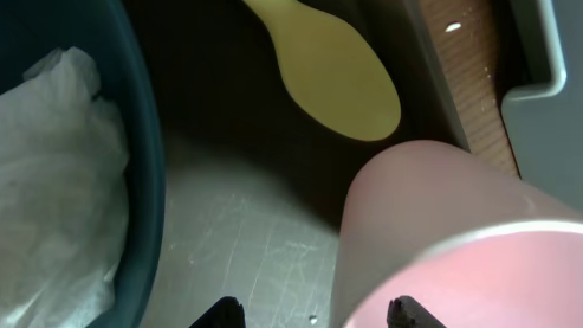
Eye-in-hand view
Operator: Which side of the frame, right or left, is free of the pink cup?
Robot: Left.
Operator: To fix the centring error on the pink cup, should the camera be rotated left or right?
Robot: Right.
